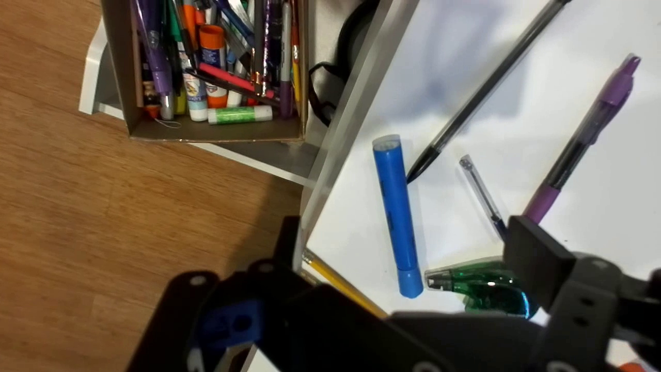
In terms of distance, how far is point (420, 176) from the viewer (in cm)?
25.4

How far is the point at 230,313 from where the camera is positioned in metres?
0.11

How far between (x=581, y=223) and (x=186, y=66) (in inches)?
16.95

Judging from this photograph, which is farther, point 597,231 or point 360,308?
point 597,231

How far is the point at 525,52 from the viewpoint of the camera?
0.732ft

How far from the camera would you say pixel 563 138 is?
0.25 m

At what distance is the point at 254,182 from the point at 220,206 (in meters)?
0.13

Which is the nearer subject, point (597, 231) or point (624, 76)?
point (624, 76)

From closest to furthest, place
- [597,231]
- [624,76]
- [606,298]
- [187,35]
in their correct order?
[606,298]
[624,76]
[597,231]
[187,35]

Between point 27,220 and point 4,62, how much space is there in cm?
44.6

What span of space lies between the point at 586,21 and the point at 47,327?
161.0 cm

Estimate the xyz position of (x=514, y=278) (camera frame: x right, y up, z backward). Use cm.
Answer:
(13.0, -6.5, -27.3)

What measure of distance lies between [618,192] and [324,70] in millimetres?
452

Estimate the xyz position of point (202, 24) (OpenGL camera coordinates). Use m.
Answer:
(-0.152, 0.191, -0.440)

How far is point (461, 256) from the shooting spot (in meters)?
0.28

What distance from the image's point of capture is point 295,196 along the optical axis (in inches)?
43.12

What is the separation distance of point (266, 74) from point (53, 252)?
1093 mm

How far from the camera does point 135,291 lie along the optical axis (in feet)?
3.98

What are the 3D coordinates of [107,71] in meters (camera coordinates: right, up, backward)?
(-0.294, 0.153, -0.495)

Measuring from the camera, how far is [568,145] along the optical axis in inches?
9.70

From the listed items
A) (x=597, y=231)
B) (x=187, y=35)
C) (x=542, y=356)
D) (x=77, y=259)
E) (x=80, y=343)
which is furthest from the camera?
(x=80, y=343)

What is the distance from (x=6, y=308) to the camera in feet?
4.01

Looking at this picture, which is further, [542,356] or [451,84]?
[451,84]
